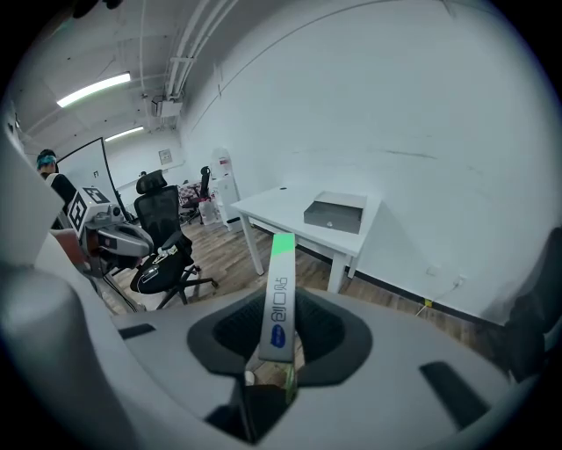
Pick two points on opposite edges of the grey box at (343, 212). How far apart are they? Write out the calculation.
Physical size ≈ 24.7 cm
Edge pixels: (311, 205), (362, 216)
Apparent size = √((362 - 311)² + (216 - 205)²) = 52 px
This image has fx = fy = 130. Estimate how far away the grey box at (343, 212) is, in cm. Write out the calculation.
Distance = focal length · physical size / apparent size = 130 · 24.7 / 52 = 61.8 cm
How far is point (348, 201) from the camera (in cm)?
57.8
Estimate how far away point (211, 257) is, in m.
1.546
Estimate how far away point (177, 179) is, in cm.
385.5
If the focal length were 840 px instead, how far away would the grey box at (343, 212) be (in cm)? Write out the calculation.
Distance = focal length · physical size / apparent size = 840 · 24.7 / 52 = 399.0 cm
